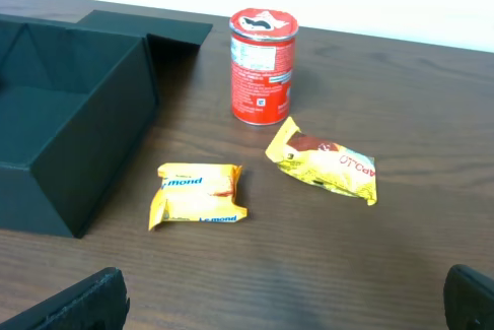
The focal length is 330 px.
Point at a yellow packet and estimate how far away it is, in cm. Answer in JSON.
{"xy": [196, 194], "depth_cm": 26.1}
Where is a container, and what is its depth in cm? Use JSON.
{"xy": [264, 27], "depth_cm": 30.9}
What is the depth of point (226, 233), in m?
0.266
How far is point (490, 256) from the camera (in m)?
0.271
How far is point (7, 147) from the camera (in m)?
0.308
